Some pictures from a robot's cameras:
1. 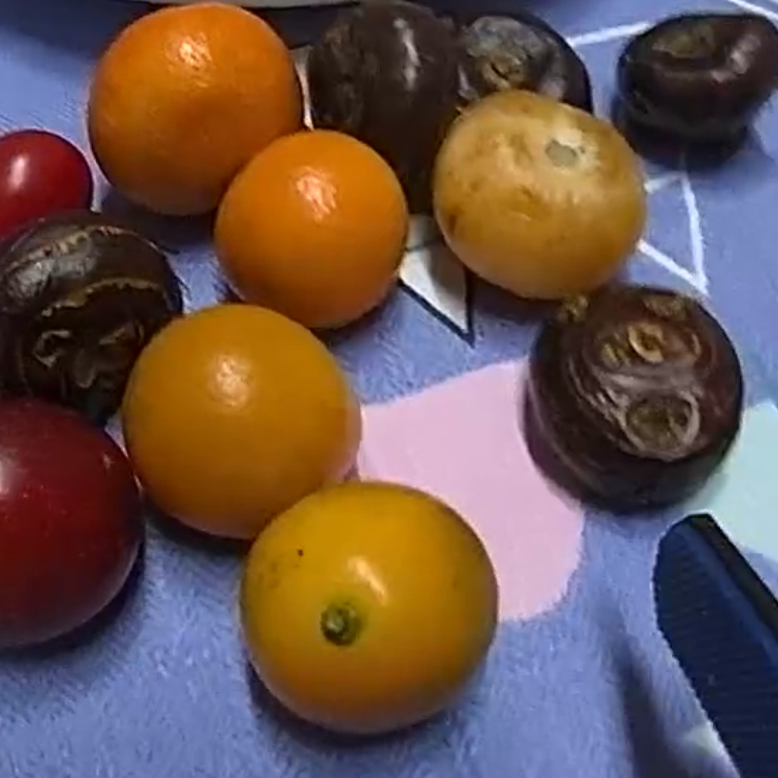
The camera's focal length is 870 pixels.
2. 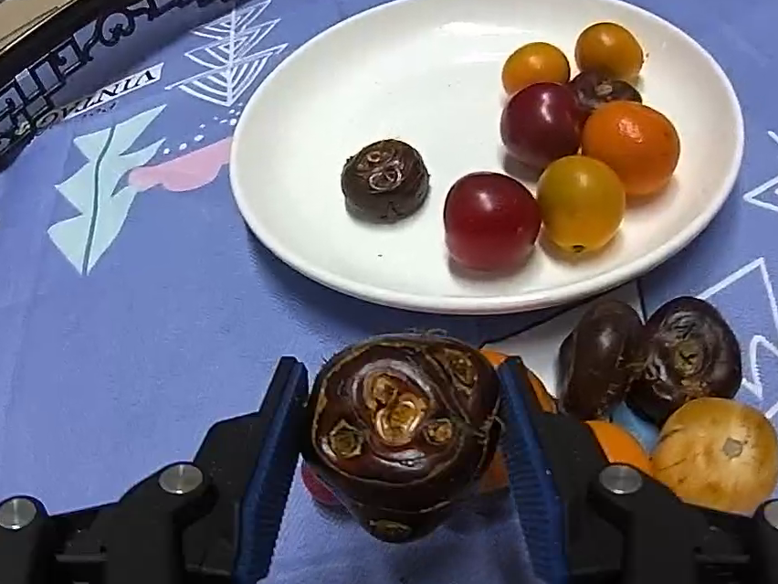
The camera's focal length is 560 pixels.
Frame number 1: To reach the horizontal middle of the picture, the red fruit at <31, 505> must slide right.
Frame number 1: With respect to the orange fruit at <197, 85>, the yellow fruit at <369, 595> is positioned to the right in the frame.
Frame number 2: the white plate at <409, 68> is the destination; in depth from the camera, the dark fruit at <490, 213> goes farther
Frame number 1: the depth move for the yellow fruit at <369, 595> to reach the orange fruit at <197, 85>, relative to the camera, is farther
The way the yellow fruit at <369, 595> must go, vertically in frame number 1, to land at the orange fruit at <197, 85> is up.
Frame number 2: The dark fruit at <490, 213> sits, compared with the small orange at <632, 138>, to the left in the photo.
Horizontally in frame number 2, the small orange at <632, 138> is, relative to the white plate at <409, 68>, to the right.
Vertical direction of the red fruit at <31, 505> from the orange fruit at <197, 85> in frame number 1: down
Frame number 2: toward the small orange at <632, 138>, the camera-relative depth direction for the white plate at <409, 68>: closer
